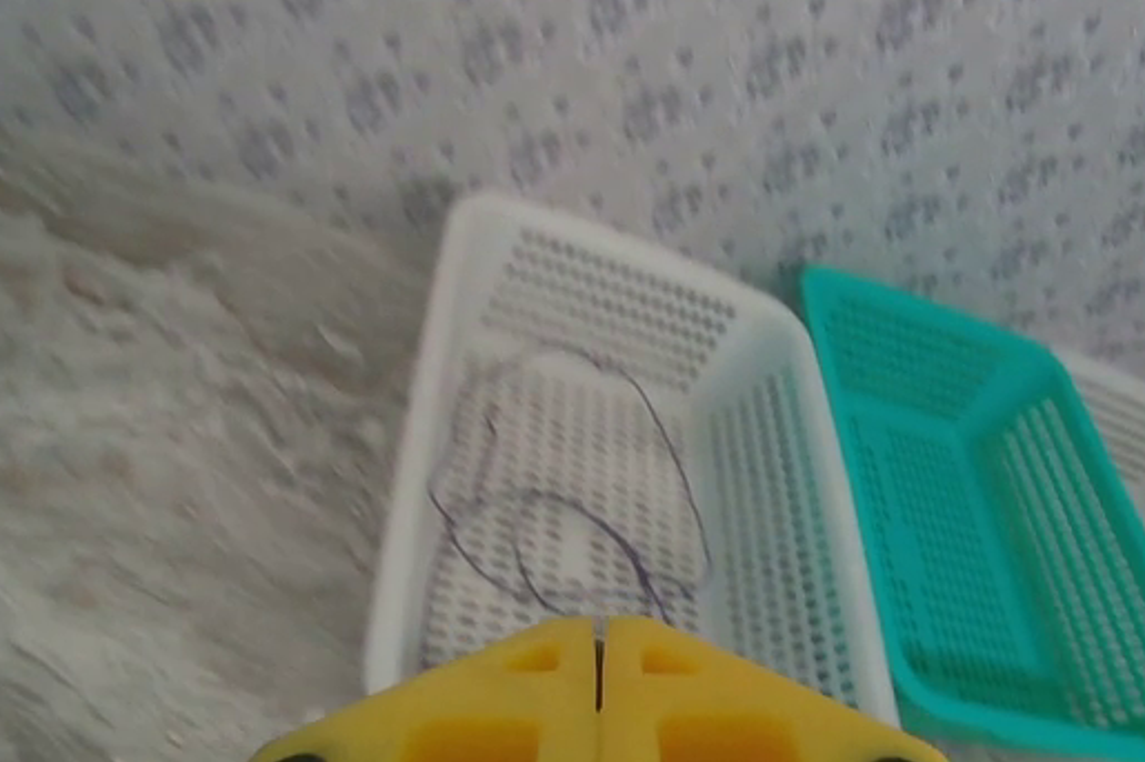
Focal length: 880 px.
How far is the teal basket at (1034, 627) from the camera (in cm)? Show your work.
True span ≈ 35.8 cm
Edge pixels: (859, 278), (1087, 755)
Span in pixels = √((1087 - 859)² + (755 - 278)²) = 529 px
Depth = focal length × true span / span in pixels = 880 × 35.8 / 529 = 59.6 cm
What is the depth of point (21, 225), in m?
0.510
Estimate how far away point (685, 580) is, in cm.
55.2
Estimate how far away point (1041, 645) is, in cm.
64.1
